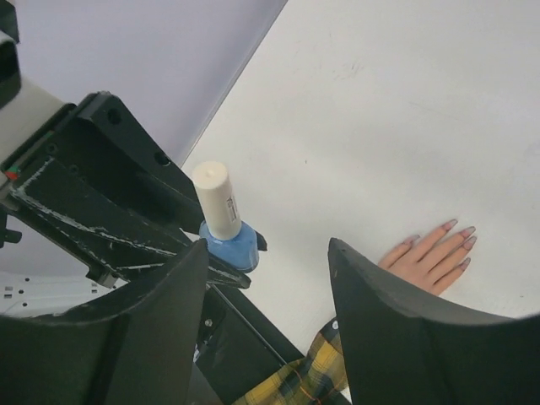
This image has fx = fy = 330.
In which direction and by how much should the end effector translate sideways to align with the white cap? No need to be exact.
1 inch left

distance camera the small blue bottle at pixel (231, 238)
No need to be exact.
Approximately 7 inches

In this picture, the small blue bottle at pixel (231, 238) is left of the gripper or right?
Left

